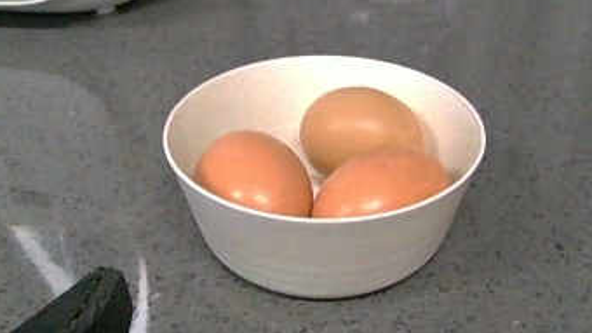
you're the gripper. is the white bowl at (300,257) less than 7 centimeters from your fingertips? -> nope
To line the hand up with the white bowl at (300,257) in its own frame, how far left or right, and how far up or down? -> 2.2 centimeters left; 7.7 centimeters down
